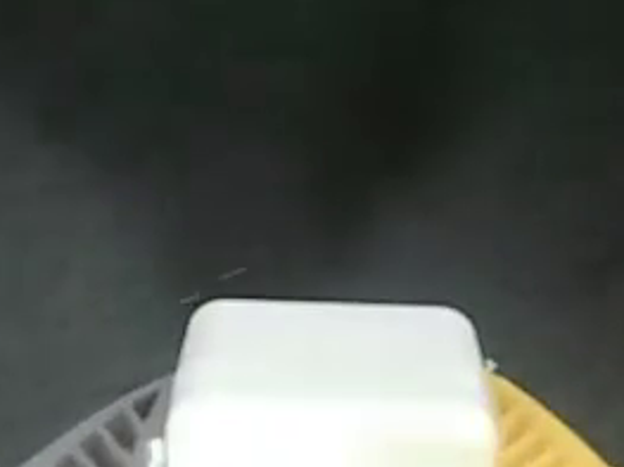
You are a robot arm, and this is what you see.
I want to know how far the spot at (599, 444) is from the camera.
16.5 cm.
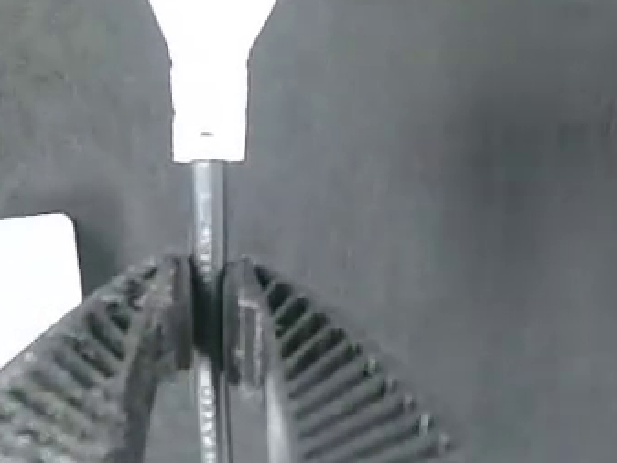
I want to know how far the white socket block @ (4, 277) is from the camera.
19.0 cm.
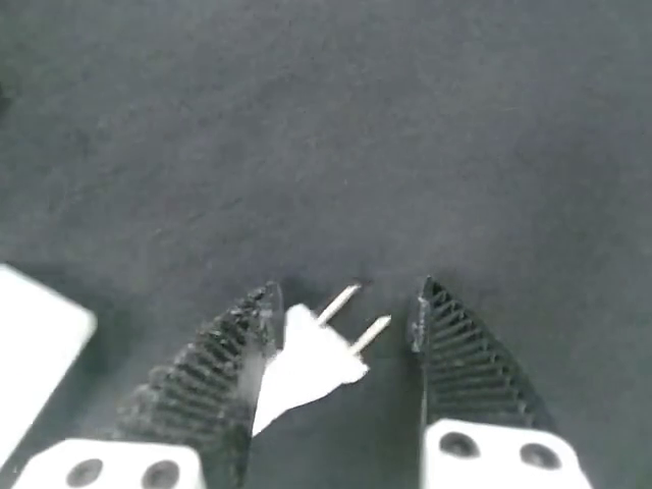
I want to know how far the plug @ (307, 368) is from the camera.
12.7 cm.
